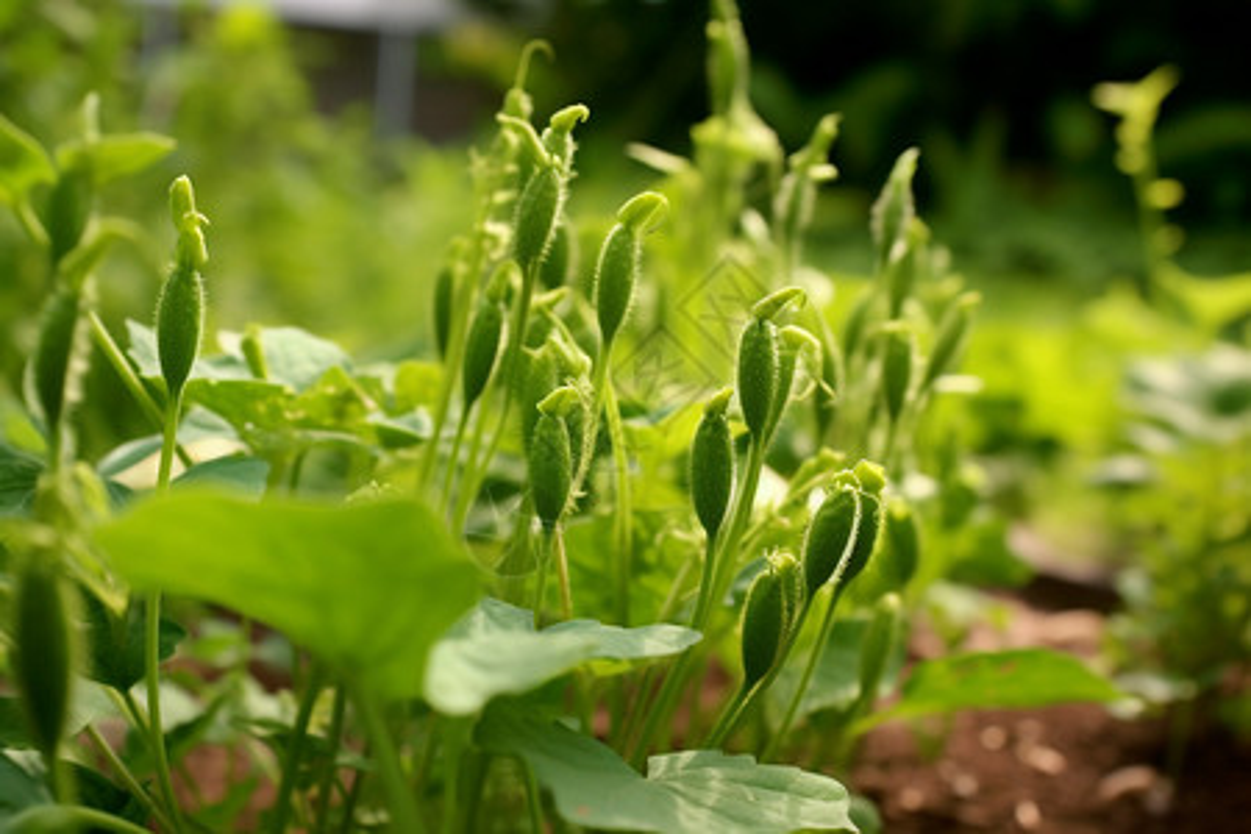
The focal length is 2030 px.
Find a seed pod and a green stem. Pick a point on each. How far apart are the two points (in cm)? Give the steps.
Seed pod: pixel (182, 293), depth ≈ 52.5 cm
Green stem: pixel (707, 601), depth ≈ 56.0 cm
Difference in the image plane ≈ 16.0 cm
Depth difference = 56.0 - 52.5 = 3.5 cm
Total distance = sqrt(difference in the image plane^2 + depth difference^2) = sqrt(16.0^2 + 3.5^2) = 16.4 cm
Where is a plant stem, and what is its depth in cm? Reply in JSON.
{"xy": [621, 501], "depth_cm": 60.7}
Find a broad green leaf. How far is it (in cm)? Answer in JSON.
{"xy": [309, 574], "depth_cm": 44.3}
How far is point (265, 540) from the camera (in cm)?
43.4
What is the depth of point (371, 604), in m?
0.448
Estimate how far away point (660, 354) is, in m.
0.736
